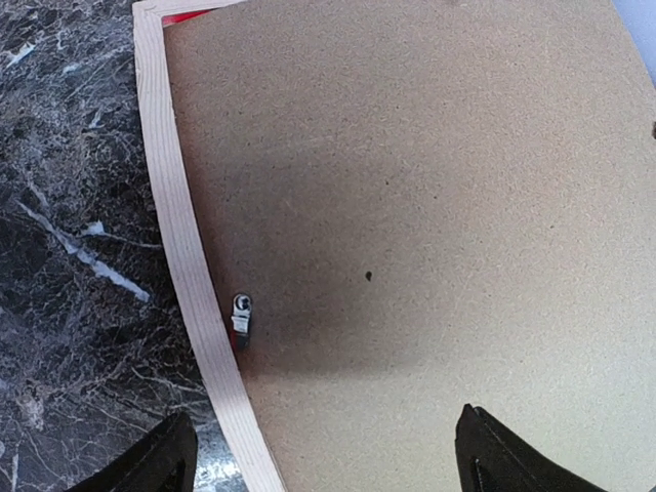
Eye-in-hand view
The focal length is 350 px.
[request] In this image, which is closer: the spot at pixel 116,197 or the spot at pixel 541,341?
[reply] The spot at pixel 116,197
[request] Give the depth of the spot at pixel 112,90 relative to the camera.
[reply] 147 mm
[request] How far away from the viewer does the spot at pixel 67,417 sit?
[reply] 126 mm
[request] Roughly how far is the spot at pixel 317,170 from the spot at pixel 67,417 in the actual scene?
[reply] 175 mm
